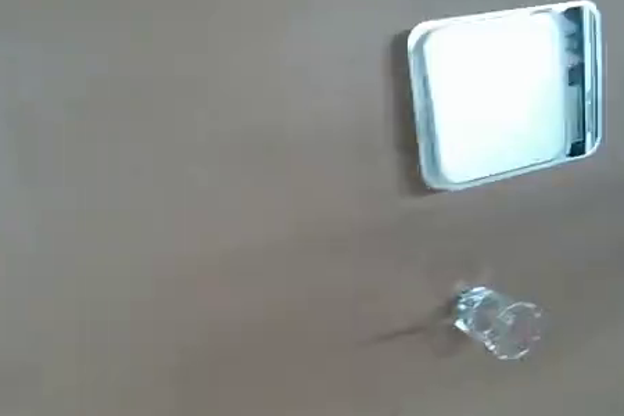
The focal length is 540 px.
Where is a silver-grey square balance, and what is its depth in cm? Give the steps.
Position in the image: (506, 82)
Endpoints: (499, 11), (521, 172)
Span in pixels = √((521 − 499)² + (172 − 11)²) = 162 px
True span ≈ 14.4 cm
Distance from the camera = focal length × true span / span in pixels = 540 × 14.4 / 162 = 48.0 cm
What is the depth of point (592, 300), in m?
0.62
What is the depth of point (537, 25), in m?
0.48
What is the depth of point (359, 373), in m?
0.56
